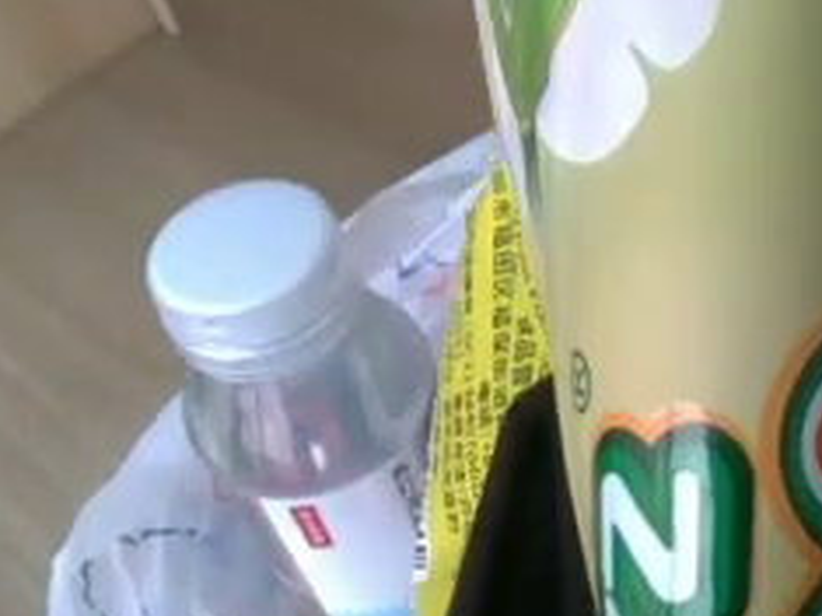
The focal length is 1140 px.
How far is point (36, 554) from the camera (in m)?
0.415
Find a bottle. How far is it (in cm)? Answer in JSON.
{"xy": [306, 397], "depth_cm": 21.5}
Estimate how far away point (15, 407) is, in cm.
45.9
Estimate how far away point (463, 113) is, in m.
0.519
